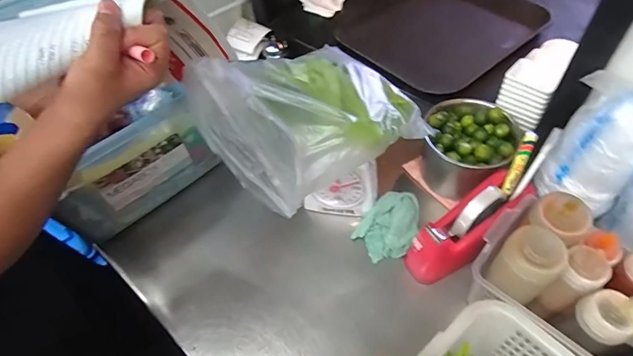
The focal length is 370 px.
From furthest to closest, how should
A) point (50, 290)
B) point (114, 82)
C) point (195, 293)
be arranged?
point (50, 290)
point (195, 293)
point (114, 82)

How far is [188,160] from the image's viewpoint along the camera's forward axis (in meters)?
0.669

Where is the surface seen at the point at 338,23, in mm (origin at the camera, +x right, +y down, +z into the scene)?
(57, -382, 926)

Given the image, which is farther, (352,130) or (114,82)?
(352,130)

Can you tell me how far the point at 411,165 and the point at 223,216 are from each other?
40.5 centimetres

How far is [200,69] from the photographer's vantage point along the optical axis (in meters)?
0.394

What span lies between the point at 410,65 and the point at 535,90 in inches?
14.18

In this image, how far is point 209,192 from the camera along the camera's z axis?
0.751m

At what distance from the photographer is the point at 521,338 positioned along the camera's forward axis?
0.404 m

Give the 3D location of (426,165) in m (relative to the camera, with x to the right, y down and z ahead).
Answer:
(0.208, -0.023, 0.679)

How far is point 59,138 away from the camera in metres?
0.385

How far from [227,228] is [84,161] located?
33.6 cm

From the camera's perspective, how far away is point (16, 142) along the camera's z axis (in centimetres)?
39.9

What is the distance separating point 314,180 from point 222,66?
0.528 ft

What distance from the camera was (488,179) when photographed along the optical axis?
21.65 inches

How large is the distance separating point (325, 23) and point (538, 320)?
80.4 cm

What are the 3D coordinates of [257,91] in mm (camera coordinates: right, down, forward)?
(-66, -99, 433)

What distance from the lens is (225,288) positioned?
2.151 ft

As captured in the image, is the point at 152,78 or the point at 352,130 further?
the point at 352,130

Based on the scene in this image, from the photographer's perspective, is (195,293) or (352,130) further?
(195,293)

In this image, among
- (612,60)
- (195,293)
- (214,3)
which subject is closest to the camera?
(612,60)

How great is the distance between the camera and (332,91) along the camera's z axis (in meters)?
0.477

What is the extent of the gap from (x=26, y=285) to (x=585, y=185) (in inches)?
38.74
